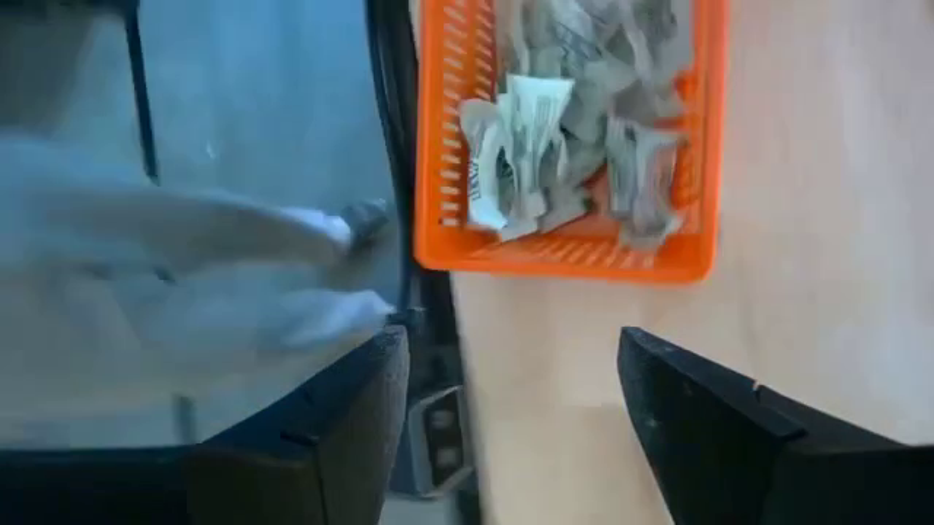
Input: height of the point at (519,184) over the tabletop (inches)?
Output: 1.1
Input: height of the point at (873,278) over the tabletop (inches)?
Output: 0.0
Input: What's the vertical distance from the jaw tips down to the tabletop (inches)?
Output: 5.0
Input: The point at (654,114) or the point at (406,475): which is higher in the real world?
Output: point at (406,475)
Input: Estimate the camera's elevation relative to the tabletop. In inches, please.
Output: 9.0
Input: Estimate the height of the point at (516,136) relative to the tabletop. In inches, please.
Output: 1.4
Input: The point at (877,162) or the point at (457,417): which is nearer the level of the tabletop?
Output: point at (877,162)
